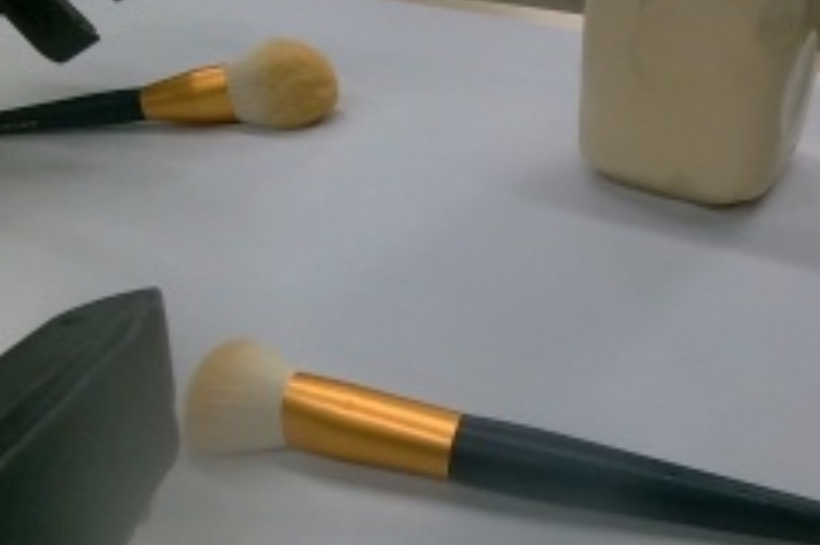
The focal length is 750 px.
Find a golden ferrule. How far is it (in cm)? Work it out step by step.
Position in the image: (349, 422)
Edges: (285, 407), (449, 446)
Span in pixels = √((449 − 285)² + (446 − 407)²) = 169 px
Actual span ≈ 4.4 cm
Distance from the camera = focal length × actual span / span in pixels = 750 × 4.4 / 169 = 19.5 cm
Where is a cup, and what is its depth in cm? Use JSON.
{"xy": [704, 12], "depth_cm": 25.8}
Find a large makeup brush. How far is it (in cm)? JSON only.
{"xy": [256, 408], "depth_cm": 19.4}
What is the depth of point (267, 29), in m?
0.51
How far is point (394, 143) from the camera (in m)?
0.36
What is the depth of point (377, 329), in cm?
24.6
